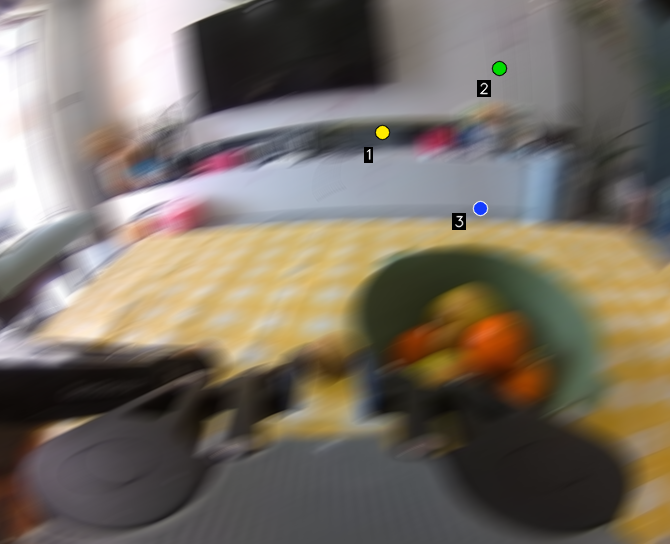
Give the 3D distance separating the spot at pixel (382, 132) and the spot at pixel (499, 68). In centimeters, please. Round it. around 87 centimeters
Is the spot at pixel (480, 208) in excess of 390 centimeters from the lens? no
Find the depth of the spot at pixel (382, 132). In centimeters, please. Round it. around 176 centimeters
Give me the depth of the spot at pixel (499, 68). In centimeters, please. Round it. around 132 centimeters
